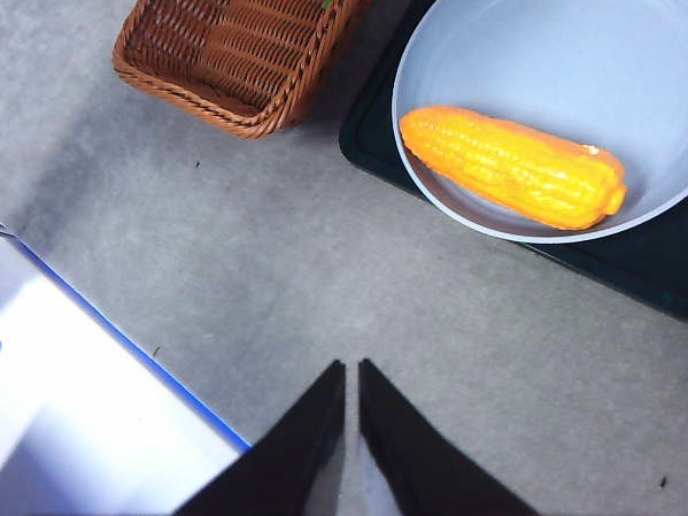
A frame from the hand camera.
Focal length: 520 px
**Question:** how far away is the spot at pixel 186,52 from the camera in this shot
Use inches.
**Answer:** 17.9 in.

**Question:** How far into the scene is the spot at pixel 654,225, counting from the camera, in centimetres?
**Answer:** 28.7 cm.

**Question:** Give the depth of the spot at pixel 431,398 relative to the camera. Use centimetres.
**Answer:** 31.7 cm.

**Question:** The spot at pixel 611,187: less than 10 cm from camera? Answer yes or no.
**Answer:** No.

